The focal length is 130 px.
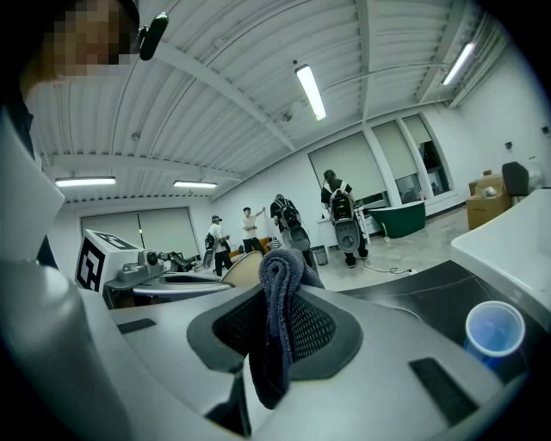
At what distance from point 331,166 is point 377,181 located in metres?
1.253

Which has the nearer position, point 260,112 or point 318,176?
point 260,112

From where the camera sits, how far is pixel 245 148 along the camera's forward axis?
2.865 metres

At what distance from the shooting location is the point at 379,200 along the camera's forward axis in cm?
275.1

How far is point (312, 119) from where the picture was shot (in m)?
2.394

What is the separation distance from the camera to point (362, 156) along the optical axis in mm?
2764

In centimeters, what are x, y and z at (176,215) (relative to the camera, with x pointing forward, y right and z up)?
(381.1, -340.6, 14.9)

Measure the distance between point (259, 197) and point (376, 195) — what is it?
334.5cm

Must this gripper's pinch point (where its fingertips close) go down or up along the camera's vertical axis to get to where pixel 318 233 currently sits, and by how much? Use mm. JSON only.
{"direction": "down", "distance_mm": 323}

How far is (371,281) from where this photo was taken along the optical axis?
4.358 feet

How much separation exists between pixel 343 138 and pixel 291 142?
1.404m

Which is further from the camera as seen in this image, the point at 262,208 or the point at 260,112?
the point at 262,208

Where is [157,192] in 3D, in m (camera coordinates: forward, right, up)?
(3.026, -3.522, 0.822)

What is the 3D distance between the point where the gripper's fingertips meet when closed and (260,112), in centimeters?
249.0

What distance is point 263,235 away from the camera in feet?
13.828

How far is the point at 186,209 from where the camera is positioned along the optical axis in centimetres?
413.4

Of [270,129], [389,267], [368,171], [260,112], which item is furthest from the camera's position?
[368,171]

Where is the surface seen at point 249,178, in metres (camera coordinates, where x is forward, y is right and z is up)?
(4.194, -0.913, 1.390)

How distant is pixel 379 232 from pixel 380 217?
695 millimetres

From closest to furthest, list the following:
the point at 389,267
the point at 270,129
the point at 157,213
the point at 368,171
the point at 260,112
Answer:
the point at 389,267 < the point at 260,112 < the point at 270,129 < the point at 368,171 < the point at 157,213

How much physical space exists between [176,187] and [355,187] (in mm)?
5017

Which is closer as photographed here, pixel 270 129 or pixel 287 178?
pixel 270 129

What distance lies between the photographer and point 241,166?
365.2 cm

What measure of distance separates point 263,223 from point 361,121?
400.1 centimetres

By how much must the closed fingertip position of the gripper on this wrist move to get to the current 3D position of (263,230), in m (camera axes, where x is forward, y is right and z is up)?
(4.079, -0.402, -0.282)

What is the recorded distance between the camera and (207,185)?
3.189 m

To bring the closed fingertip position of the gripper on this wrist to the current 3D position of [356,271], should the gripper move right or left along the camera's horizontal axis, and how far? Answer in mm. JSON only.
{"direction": "right", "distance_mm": 1195}
